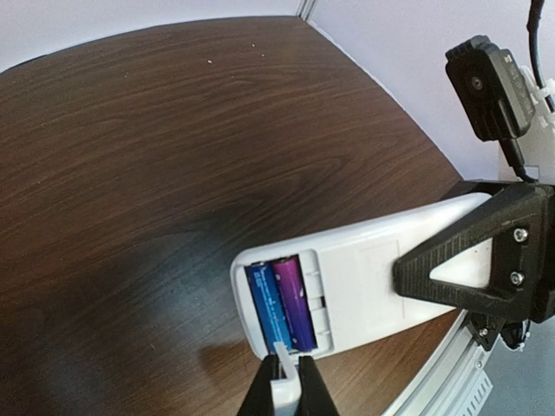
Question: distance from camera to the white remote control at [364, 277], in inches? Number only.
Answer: 4.4

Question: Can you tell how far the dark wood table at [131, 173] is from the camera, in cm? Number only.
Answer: 29.4

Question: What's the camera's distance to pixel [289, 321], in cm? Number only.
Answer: 11.2

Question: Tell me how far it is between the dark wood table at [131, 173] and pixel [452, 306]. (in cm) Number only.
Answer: 31.9

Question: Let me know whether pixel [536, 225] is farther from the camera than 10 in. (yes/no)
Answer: No

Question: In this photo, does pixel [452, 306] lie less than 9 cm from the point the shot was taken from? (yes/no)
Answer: No

